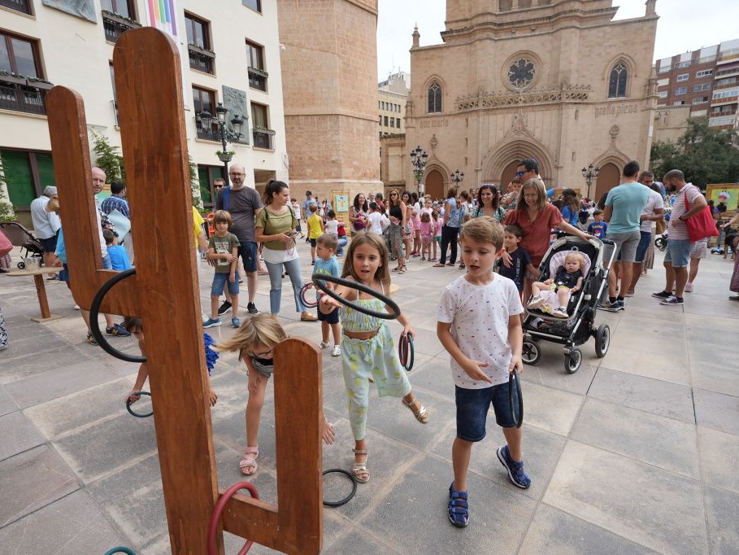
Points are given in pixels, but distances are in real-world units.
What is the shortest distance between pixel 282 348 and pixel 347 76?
25.9 metres

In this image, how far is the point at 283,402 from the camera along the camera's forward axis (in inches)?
37.3

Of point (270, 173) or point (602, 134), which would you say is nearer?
point (270, 173)

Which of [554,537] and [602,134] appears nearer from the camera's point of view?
[554,537]

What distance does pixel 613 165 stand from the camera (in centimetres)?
3346

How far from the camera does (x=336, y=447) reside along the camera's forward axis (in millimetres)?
2749

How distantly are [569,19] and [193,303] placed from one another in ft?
137

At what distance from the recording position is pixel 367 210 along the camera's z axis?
1142 cm

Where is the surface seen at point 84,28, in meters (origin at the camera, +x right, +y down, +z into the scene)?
(-9.58, -8.37, 13.30)

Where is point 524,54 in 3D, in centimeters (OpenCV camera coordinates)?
(1384, -1980, 3409)

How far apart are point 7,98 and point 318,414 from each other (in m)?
16.6

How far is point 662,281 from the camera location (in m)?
7.59

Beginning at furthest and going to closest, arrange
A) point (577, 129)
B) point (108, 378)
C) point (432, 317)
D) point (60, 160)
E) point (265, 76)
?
point (577, 129)
point (265, 76)
point (432, 317)
point (108, 378)
point (60, 160)

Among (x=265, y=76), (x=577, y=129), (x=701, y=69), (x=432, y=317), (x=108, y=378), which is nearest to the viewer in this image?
(x=108, y=378)

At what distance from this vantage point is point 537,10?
34208 millimetres

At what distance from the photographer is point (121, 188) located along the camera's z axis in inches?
210

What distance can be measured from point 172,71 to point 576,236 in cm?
467

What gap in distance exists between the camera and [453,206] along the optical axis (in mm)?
9244

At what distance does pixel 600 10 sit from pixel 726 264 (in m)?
34.4

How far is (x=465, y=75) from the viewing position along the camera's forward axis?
35722mm

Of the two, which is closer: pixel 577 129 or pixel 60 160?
pixel 60 160

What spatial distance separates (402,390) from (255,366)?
989mm

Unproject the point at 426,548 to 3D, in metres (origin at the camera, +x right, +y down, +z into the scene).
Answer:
(0.28, 1.35, 1.92)
